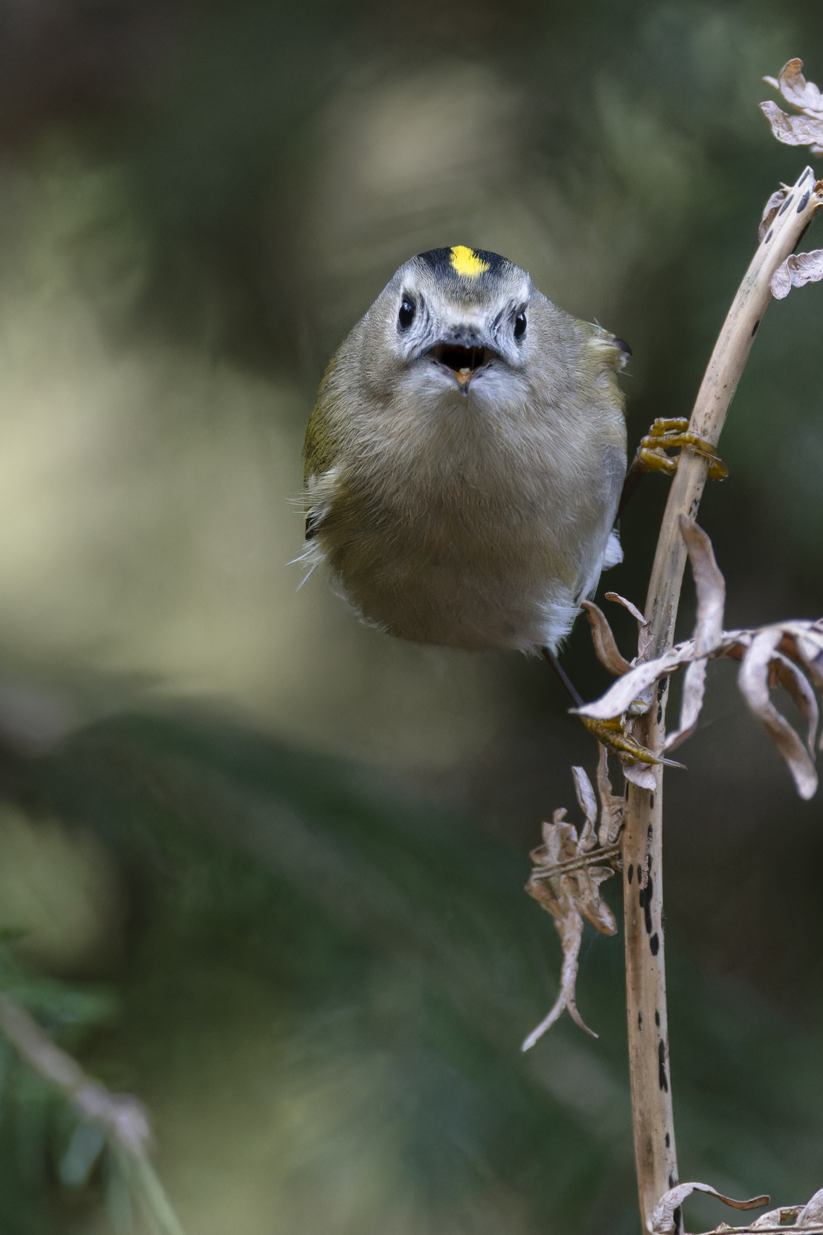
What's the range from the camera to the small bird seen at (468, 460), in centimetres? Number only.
20.9
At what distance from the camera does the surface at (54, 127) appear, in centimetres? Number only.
24.7
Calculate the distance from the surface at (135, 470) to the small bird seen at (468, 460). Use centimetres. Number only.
9.5
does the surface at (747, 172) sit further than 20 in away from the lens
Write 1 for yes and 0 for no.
0
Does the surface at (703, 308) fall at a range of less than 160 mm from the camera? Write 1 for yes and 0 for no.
0
